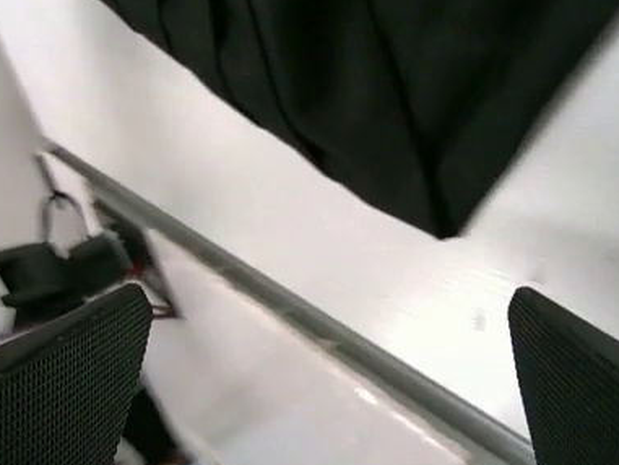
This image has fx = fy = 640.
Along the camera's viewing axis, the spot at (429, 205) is 0.227 m out.
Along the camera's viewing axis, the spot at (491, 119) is 0.193 m out.
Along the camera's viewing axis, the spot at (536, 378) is 0.126 m out.
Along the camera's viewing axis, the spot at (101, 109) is 0.584 m out.
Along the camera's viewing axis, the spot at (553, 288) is 0.214 m out.
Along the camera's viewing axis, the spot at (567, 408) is 0.108 m out.
